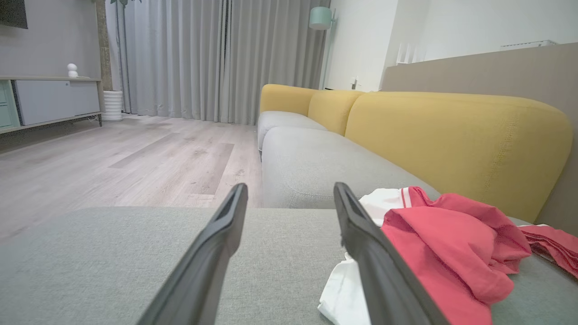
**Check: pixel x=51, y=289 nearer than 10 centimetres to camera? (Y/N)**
N.

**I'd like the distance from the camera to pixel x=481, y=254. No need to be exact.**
About 25 centimetres.

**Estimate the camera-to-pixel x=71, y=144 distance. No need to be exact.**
About 165 centimetres.

